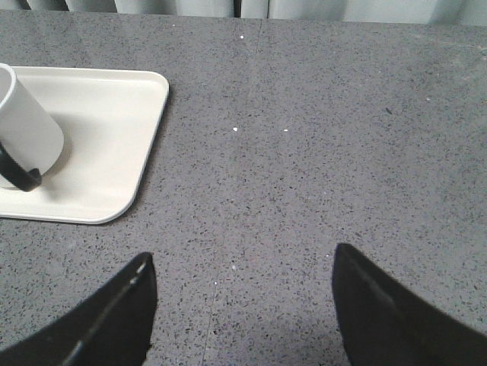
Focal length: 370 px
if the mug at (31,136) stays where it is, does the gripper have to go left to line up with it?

Yes

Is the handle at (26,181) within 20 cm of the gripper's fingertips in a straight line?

No

